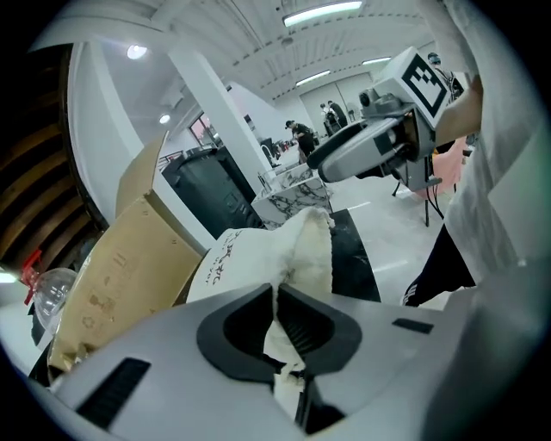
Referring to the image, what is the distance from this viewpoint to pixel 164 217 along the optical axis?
1.947 feet

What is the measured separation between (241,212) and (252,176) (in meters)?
0.43

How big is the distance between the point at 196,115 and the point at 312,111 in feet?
15.32

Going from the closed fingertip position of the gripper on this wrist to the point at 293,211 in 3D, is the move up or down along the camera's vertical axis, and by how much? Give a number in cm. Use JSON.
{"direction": "up", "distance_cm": 11.0}

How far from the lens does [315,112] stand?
393.5 centimetres

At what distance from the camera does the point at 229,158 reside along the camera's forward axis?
4.227 ft

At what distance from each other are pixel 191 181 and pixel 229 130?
2.127 feet

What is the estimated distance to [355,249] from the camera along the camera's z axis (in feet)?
0.62

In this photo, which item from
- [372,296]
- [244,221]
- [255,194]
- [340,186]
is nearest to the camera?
[372,296]

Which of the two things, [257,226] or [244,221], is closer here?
[244,221]

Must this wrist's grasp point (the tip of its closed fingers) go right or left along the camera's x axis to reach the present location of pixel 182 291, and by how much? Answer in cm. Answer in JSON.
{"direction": "left", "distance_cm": 30.3}

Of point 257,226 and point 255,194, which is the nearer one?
point 257,226

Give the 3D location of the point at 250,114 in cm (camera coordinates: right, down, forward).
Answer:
(-93.9, -409.9, 418.6)

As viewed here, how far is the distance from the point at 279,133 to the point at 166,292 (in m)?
5.59

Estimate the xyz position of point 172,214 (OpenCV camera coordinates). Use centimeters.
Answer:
(-52.2, -2.8, 56.8)

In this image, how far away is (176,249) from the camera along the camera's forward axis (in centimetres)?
35.1

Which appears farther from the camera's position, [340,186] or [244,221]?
[340,186]

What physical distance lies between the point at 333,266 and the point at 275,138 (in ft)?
18.28

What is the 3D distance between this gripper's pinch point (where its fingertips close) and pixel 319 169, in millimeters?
113

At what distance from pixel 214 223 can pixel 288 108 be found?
530.3 centimetres

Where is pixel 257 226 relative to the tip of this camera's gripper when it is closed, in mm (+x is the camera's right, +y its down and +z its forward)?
(-165, 1, 1119)

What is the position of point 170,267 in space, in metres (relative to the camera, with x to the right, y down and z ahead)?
(-0.317, 0.144, 0.324)

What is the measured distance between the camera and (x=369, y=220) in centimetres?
127.9

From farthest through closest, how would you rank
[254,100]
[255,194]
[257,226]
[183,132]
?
[183,132]
[254,100]
[255,194]
[257,226]

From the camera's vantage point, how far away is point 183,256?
373 mm

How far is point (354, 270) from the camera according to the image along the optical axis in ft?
0.54

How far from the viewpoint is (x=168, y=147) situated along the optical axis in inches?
179.76
